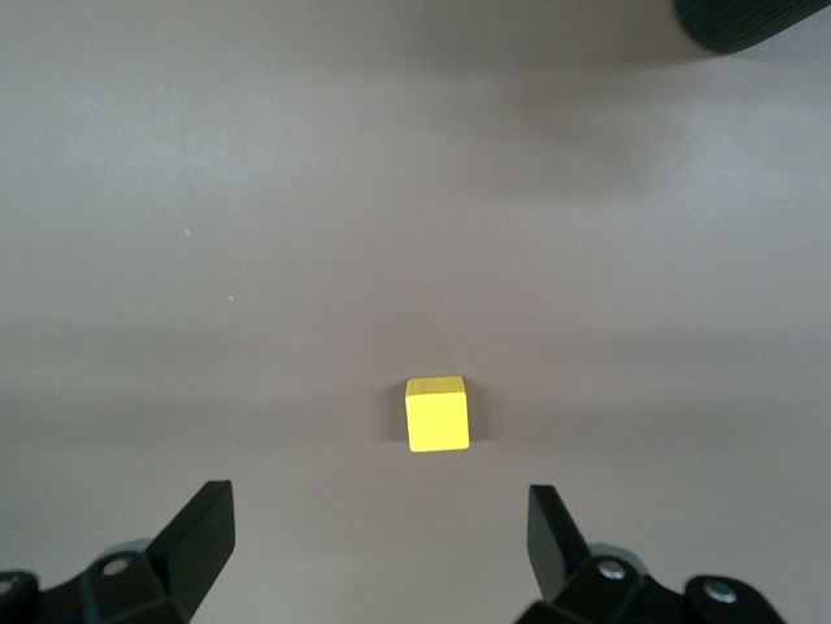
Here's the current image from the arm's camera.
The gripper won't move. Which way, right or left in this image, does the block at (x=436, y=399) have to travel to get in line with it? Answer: Left.
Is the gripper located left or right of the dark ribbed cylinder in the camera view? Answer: Left.
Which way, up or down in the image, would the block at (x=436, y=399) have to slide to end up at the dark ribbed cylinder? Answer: Up.
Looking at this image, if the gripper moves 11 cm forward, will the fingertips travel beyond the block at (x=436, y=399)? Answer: Nope.
